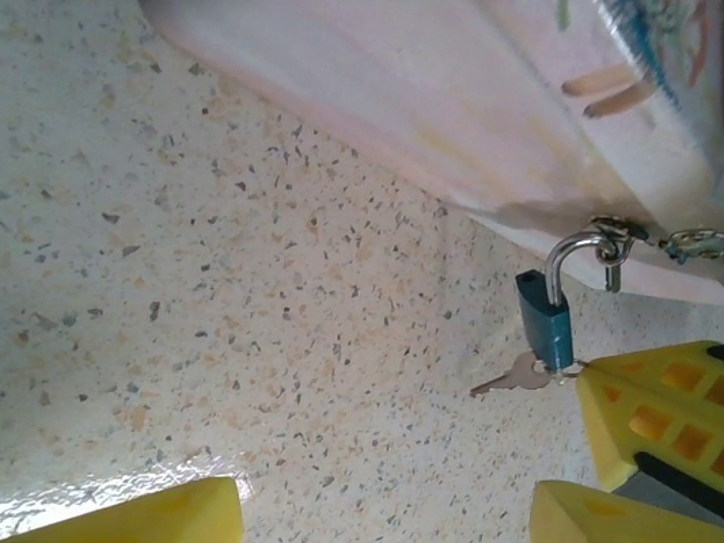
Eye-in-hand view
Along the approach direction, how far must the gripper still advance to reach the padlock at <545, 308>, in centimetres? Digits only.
7.7

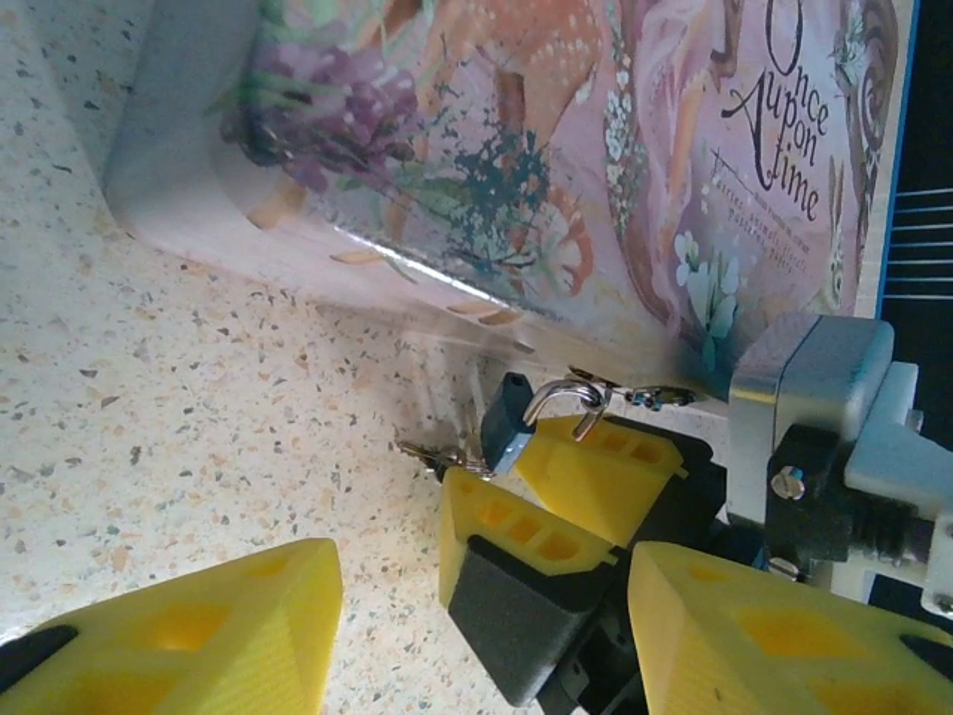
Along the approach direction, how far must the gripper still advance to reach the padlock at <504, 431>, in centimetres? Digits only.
8.5

